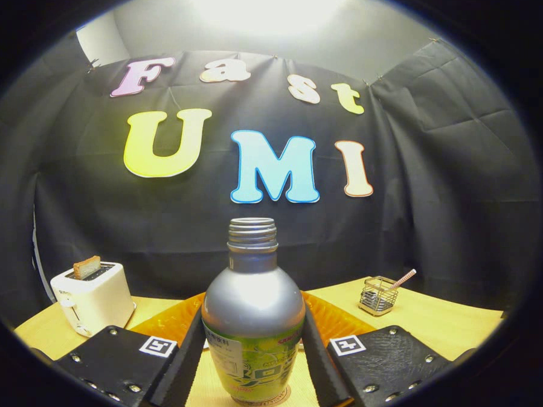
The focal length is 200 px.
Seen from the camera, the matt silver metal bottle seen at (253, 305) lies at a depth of 3.4 in.
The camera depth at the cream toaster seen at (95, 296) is 7.7 in.
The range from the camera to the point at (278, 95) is 29.1 in.
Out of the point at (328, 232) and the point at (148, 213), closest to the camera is the point at (148, 213).
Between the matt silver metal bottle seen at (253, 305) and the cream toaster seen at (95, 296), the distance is 13.0 in.
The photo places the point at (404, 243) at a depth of 32.5 in.
